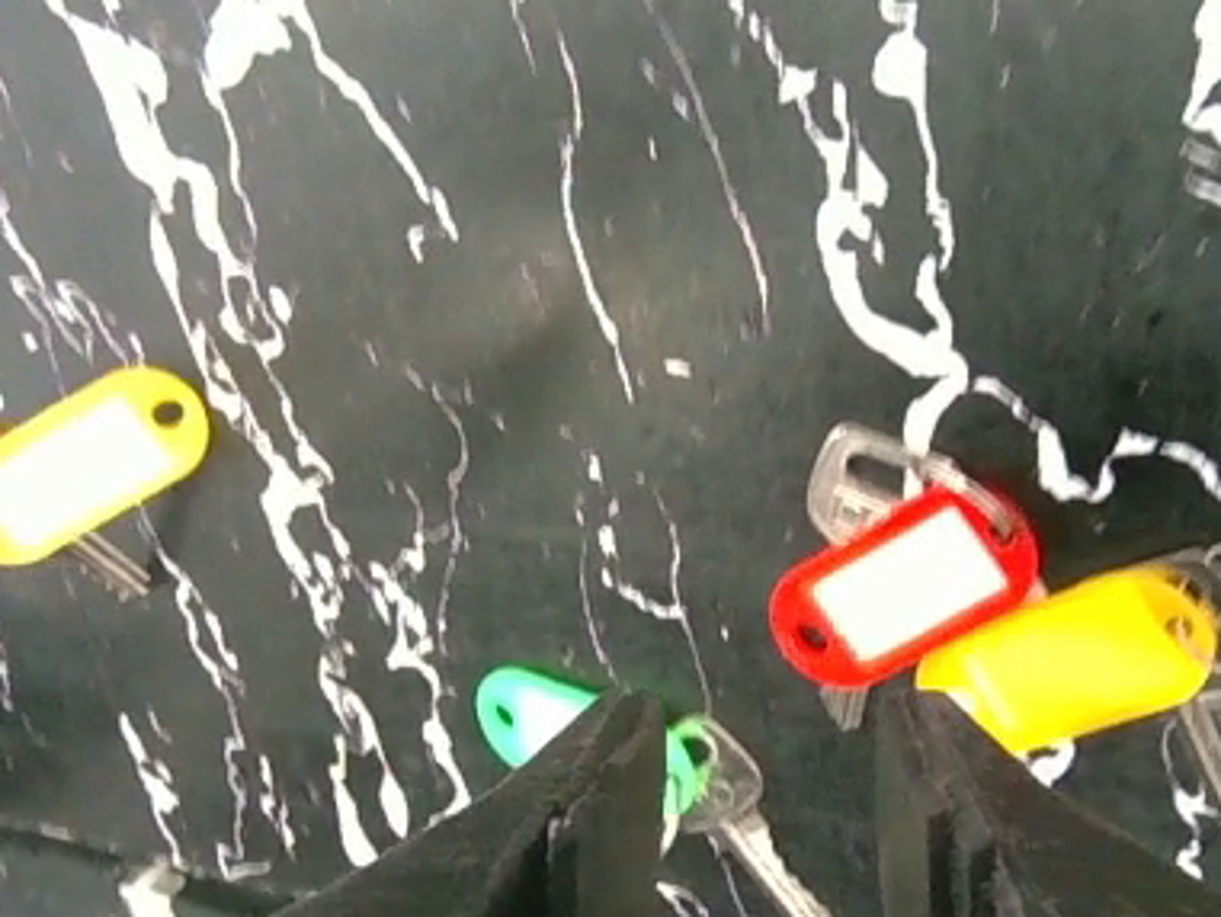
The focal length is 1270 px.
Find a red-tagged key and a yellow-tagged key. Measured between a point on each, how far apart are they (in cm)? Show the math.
Red-tagged key: at (902, 581), depth ~ 19.1 cm
Yellow-tagged key: at (1068, 655), depth ~ 18.3 cm
Difference in the image plane ~ 2.6 cm
Depth difference = 19.1 - 18.3 = 0.8 cm
Straight-line distance = sqrt(difference in the image plane**2 + depth difference**2) = sqrt(2.6**2 + 0.8**2) = 2.7 cm
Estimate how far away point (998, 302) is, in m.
0.171
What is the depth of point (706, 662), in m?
0.218
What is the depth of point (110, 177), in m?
0.226
